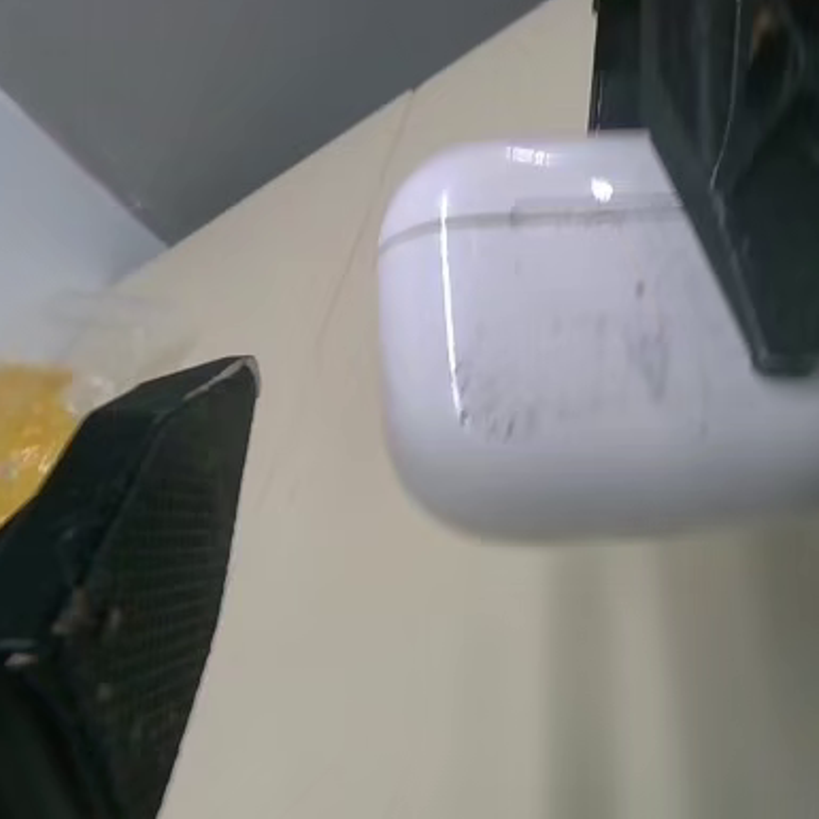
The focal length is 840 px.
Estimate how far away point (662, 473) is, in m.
0.08
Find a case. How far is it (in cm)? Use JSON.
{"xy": [620, 330], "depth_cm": 8.0}
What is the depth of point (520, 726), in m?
0.19
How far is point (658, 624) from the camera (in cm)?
19.0
